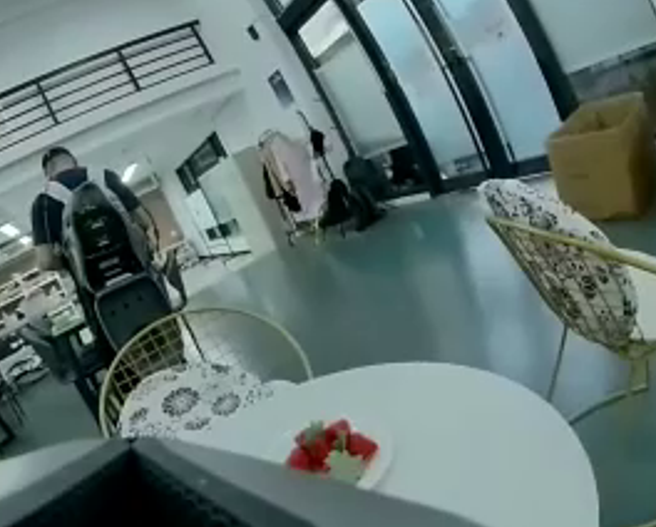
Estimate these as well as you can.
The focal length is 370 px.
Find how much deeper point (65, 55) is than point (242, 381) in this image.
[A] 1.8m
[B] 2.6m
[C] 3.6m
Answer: [B]
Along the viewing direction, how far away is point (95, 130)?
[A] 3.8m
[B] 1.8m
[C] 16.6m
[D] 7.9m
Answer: [A]
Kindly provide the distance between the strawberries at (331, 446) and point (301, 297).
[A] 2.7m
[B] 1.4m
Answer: [A]
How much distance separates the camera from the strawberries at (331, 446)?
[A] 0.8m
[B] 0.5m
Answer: [B]
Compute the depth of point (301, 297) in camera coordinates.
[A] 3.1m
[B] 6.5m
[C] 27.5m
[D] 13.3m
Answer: [A]
